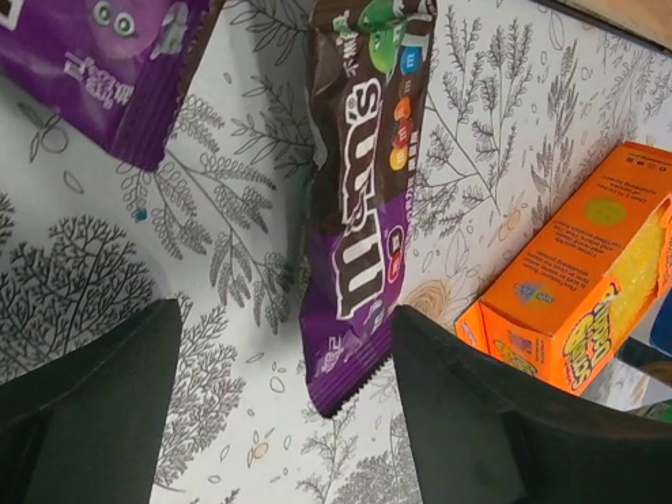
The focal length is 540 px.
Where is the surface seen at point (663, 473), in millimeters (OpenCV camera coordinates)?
(29, 20, 49)

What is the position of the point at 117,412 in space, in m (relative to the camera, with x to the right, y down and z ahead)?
(-0.041, 0.030, 0.097)

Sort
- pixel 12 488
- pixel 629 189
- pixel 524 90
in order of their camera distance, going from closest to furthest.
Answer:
pixel 12 488 < pixel 524 90 < pixel 629 189

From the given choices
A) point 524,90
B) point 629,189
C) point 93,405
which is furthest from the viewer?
point 629,189

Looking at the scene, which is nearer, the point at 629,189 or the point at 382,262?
the point at 382,262

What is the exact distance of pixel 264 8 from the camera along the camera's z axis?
0.13 metres

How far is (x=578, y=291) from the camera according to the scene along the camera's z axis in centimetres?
26.8

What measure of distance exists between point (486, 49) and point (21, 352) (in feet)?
0.60

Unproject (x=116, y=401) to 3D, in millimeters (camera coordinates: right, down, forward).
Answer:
(-41, 28, 96)

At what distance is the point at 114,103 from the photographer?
4.04 inches

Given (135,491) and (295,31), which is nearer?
(135,491)

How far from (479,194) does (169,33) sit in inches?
6.55

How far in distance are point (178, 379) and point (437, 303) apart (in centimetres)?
13.5

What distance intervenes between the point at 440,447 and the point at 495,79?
0.512 feet

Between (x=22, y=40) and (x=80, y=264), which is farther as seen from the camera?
(x=80, y=264)

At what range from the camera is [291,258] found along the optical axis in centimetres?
17.7

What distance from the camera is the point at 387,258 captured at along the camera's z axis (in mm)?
178

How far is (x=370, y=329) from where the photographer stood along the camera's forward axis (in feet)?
0.60

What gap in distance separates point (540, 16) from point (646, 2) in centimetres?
5.6

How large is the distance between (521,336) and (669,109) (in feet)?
0.65

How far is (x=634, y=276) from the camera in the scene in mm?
308

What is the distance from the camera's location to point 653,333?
1.388 feet

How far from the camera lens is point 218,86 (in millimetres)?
133
